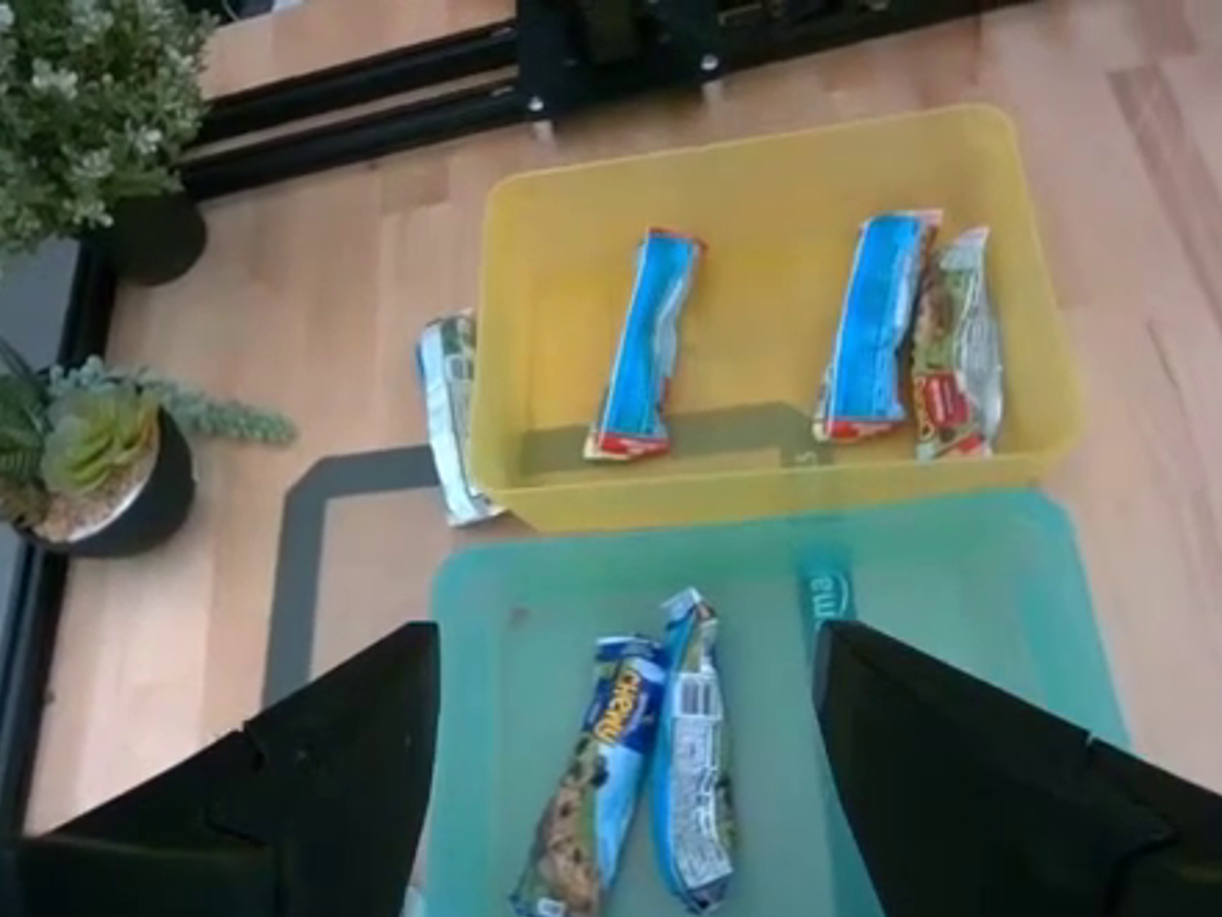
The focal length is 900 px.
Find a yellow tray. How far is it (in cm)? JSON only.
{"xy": [777, 195], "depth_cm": 46.9}
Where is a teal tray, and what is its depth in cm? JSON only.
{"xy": [962, 563], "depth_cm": 40.2}
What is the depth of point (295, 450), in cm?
52.9
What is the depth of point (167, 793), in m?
0.065
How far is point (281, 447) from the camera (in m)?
0.533
